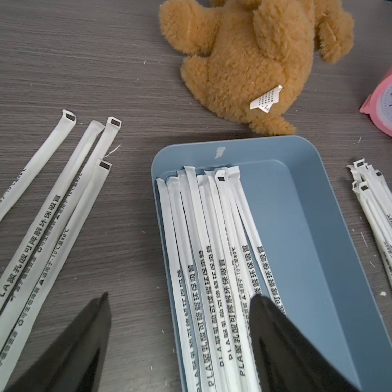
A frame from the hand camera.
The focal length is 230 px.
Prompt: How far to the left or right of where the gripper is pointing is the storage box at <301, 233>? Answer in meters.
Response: 0.139 to the right

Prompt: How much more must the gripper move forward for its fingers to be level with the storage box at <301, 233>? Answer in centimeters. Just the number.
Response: 13.7

